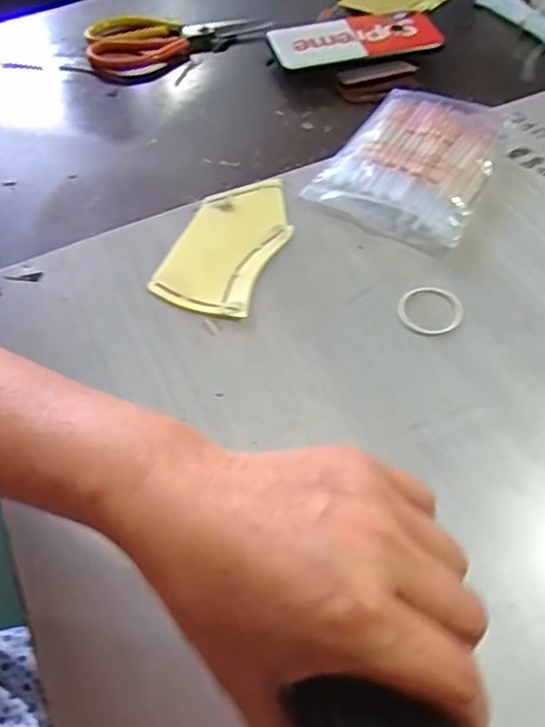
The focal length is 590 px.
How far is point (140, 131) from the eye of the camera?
514 mm

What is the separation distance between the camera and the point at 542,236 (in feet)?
1.456

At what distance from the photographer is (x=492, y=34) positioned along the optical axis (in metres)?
0.639

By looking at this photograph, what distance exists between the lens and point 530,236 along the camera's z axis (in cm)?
44.3

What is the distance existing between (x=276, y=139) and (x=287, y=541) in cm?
41.9

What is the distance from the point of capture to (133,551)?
21.0 centimetres

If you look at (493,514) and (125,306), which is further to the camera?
(125,306)

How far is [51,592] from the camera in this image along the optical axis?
0.285 meters

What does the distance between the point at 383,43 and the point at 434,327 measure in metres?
0.347

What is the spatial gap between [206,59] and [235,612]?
1.823ft

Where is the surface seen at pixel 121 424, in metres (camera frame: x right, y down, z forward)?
(-0.059, 0.024, 0.231)

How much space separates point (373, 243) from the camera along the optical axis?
434 millimetres

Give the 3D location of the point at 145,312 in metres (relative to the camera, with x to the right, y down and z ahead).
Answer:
(-0.087, -0.035, 0.405)

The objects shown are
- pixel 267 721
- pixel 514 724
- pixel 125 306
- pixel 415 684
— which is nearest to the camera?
pixel 415 684

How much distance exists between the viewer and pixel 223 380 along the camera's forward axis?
1.222 ft

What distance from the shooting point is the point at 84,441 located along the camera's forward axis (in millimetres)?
224

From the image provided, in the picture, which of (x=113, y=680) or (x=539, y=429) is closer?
(x=113, y=680)

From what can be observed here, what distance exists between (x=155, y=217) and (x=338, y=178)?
145 mm

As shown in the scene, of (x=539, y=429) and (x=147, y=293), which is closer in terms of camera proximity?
(x=539, y=429)

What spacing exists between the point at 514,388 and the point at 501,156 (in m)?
0.228

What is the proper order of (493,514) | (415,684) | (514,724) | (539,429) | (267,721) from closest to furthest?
(415,684), (267,721), (514,724), (493,514), (539,429)

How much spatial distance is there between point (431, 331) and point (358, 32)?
14.12 inches

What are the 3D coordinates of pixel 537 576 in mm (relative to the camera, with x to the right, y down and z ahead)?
(132, 106, 295)
